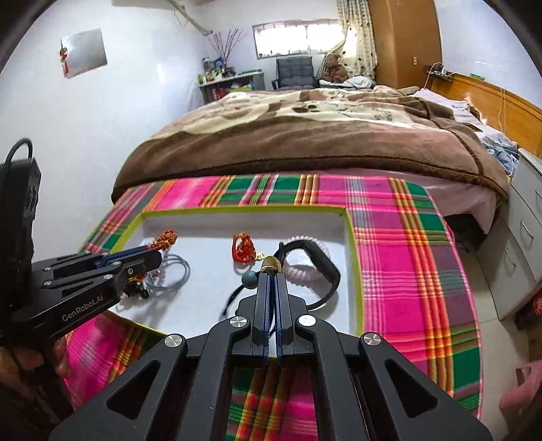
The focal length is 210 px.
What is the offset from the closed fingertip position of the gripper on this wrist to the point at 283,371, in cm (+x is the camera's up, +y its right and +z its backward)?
(-7.4, 1.0, -0.3)

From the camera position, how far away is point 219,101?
1213mm

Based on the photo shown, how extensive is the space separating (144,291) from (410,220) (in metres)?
0.330

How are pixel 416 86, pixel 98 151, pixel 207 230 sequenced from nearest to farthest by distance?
pixel 207 230
pixel 98 151
pixel 416 86

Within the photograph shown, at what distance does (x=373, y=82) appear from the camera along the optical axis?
1.820 m

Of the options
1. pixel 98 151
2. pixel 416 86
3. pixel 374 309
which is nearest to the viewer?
pixel 374 309

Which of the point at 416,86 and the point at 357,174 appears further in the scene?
the point at 416,86

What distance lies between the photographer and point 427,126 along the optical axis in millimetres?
696

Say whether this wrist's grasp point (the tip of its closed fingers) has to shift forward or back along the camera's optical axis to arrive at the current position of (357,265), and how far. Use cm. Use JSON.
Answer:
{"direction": "forward", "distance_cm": 2.8}

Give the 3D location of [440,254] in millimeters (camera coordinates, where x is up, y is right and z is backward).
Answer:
(-31, 195, -177)

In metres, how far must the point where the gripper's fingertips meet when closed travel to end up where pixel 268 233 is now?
0.113

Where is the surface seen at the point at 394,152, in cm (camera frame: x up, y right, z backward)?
(22.6, 37.6, -51.5)

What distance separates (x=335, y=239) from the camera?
21.8 centimetres

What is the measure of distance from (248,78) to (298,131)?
7.052ft

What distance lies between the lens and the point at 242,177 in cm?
34.8

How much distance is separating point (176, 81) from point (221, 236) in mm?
2355

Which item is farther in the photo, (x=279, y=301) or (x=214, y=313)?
(x=214, y=313)

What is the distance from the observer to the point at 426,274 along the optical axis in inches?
6.52

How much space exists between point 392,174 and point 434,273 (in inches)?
17.19

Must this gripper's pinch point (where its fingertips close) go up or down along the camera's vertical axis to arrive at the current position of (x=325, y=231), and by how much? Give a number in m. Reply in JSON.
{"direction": "up", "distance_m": 0.033}

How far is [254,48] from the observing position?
1993 mm

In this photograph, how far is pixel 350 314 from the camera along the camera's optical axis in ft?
0.504

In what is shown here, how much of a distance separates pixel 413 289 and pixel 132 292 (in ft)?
0.970

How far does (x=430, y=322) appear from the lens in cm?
13.0

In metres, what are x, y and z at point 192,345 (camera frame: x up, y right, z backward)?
(-0.045, -0.030, -0.068)

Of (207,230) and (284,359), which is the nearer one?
(284,359)

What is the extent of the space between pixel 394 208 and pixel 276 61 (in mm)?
2725
